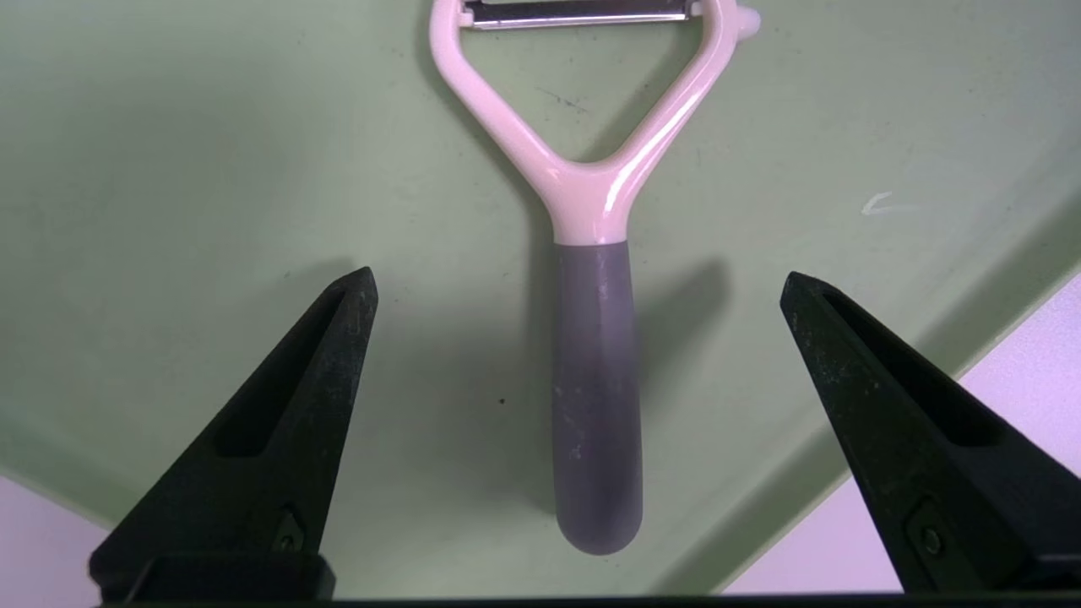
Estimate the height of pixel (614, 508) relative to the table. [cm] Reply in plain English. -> Measured up from the table, pixel (614, 508) is at 2.0 cm.
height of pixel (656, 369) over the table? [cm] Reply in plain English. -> Measured up from the table, pixel (656, 369) is at 0.0 cm.
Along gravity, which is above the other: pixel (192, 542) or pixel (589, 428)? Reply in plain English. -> The one that's higher is pixel (192, 542).
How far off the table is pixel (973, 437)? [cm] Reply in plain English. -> Relative to the table, the height of pixel (973, 437) is 7.3 cm.
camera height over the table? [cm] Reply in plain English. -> The camera is 13.7 cm above the table.
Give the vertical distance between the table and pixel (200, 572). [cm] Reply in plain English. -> Measured up from the table, pixel (200, 572) is at 8.9 cm.
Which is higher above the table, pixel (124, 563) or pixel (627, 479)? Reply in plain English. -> Of pixel (124, 563) and pixel (627, 479), pixel (124, 563) is higher.
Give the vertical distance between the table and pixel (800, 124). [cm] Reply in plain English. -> Pixel (800, 124) is 0.0 cm above the table.
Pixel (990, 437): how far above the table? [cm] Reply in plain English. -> Pixel (990, 437) is 7.3 cm above the table.
